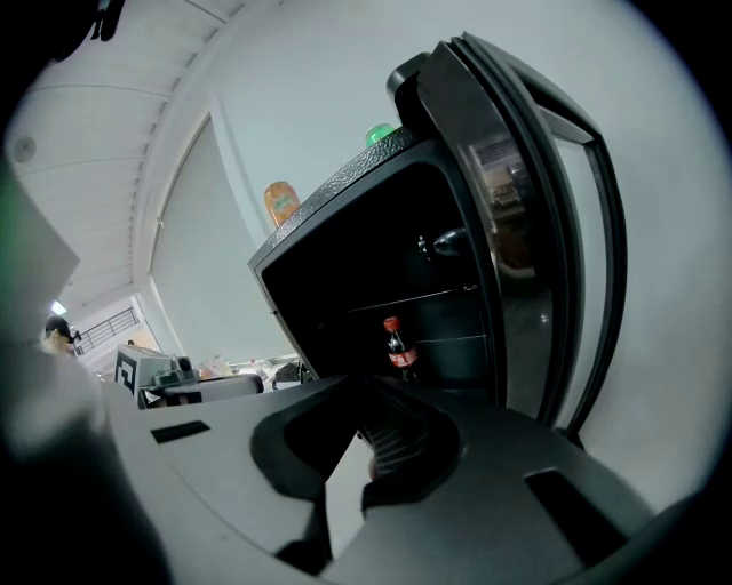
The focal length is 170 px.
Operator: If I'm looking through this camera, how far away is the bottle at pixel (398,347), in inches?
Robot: Its depth is about 12.7 inches.
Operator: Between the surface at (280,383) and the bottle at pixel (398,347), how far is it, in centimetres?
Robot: Around 125.3 centimetres, point to point.
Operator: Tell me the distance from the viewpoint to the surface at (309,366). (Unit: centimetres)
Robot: The surface at (309,366) sits about 34.2 centimetres away.
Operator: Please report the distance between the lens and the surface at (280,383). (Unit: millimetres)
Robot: Approximately 1160 millimetres.
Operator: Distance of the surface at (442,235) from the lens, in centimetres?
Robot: Estimated at 16.2 centimetres.
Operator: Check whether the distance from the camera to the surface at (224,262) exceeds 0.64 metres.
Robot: yes
